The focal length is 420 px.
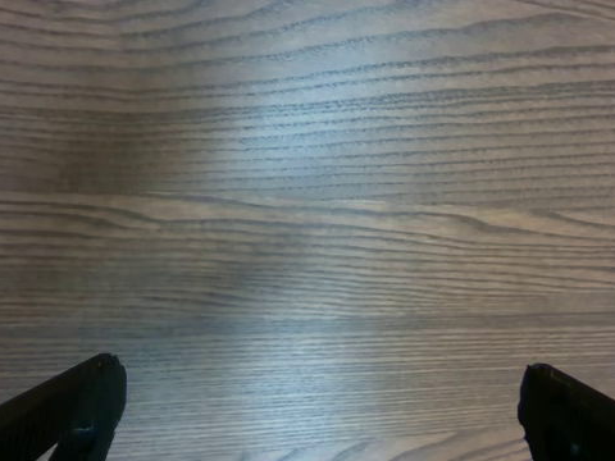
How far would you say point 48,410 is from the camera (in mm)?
72

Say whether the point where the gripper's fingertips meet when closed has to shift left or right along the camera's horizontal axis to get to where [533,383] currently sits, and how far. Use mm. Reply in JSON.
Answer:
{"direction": "right", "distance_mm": 46}

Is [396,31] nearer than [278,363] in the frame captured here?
Yes

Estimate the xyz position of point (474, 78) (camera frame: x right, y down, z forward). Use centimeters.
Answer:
(9.8, -8.9, 23.9)

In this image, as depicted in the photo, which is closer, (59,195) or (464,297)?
(59,195)

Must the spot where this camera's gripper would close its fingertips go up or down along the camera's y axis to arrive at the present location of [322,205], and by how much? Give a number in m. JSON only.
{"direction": "up", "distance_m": 0.048}

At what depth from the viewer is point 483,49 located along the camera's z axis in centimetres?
23.7

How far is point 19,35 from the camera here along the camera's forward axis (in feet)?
0.634

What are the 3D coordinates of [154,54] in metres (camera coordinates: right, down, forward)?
(-0.074, -0.086, 0.205)

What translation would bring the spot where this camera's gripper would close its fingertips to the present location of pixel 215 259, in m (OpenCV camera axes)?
(-0.054, -0.018, 0.138)

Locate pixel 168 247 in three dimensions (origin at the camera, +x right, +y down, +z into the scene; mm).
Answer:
(-74, 9, 226)

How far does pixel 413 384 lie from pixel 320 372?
0.219 ft

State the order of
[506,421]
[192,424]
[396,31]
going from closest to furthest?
[396,31] < [192,424] < [506,421]

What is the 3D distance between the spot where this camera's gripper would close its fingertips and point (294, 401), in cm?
18.3

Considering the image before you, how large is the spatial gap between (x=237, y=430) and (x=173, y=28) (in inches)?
9.05

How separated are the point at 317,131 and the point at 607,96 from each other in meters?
0.195

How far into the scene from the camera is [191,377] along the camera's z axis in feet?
0.804

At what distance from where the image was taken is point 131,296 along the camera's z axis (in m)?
0.228

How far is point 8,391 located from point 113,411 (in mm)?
183

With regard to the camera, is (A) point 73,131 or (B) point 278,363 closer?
(A) point 73,131

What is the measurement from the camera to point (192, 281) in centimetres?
23.3

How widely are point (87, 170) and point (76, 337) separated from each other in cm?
9.0

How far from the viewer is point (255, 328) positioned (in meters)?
0.246

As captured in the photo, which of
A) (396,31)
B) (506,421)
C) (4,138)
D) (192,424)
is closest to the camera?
(4,138)

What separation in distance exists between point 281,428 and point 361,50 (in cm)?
23.2

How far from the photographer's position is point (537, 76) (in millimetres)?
247

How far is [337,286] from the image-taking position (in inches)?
9.87
